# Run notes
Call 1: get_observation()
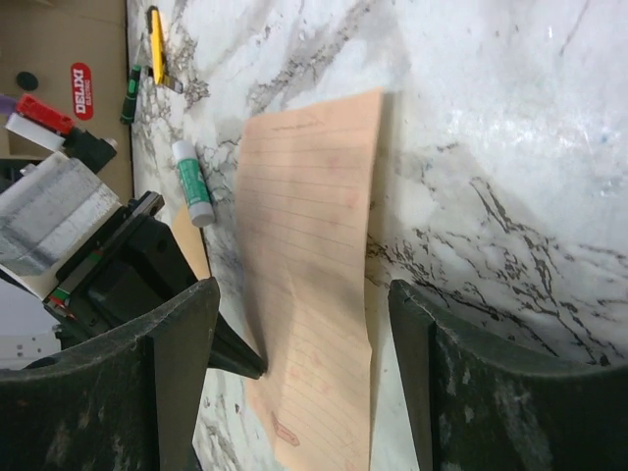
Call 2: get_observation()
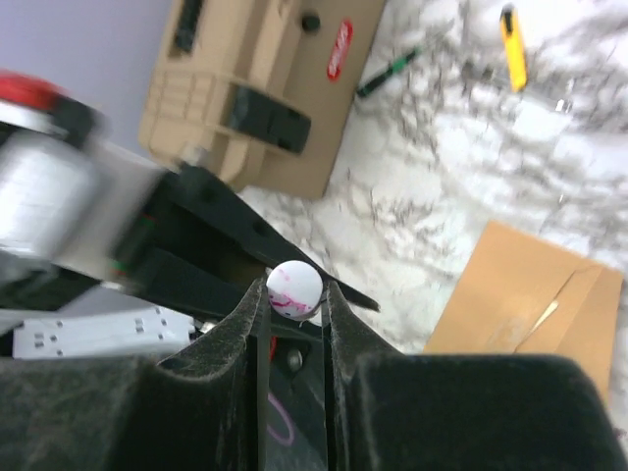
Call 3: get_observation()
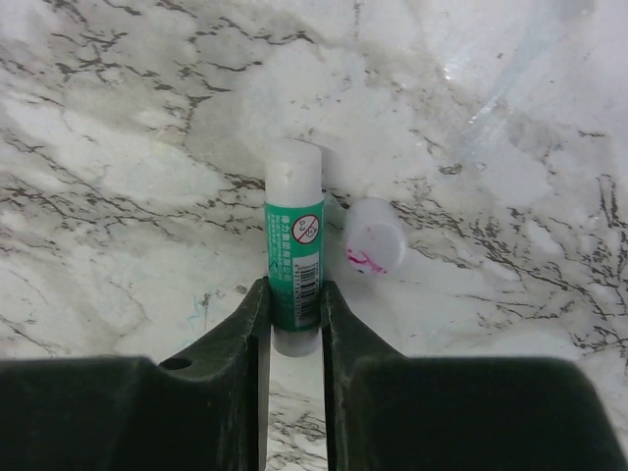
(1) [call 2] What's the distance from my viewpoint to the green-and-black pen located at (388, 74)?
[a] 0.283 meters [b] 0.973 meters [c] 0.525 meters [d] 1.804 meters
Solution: c
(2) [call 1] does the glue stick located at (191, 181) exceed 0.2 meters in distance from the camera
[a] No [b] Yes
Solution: b
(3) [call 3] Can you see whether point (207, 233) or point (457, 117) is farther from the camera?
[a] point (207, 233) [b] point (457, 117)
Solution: a
